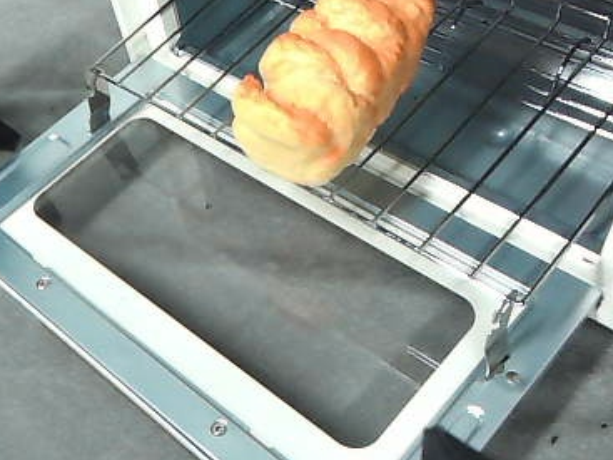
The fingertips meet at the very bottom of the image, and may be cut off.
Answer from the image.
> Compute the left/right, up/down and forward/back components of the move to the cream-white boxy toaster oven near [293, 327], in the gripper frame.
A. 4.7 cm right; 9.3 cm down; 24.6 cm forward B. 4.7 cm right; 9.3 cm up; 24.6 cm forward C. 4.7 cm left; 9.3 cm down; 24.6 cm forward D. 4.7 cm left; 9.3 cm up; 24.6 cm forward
A
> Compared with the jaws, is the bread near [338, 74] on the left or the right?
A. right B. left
A
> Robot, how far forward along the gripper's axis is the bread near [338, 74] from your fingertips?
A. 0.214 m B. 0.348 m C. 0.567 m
A
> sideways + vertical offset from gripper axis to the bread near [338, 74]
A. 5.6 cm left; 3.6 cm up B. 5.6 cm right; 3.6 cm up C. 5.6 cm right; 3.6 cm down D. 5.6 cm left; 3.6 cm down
B
